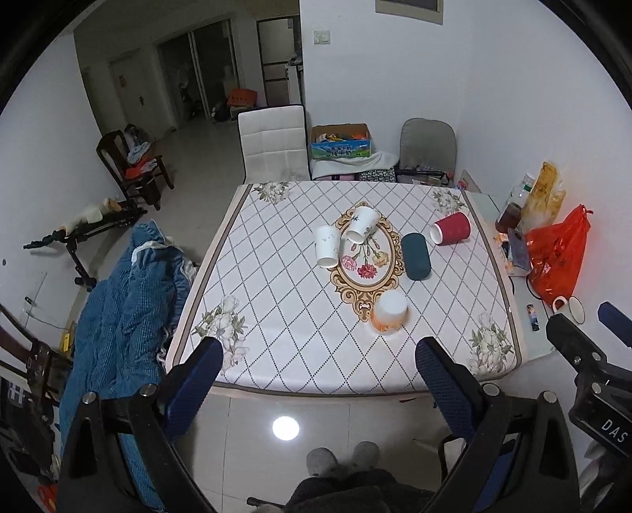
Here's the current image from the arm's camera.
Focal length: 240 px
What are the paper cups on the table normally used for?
Holding drinks
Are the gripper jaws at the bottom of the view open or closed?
The gripper jaws are open.
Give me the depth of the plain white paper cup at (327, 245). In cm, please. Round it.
~59 cm
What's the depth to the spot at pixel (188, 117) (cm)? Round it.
~374 cm
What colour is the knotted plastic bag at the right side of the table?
The knotted plastic bag is red.
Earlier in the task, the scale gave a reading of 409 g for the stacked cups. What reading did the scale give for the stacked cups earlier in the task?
The scale gave a reading of 409 g.
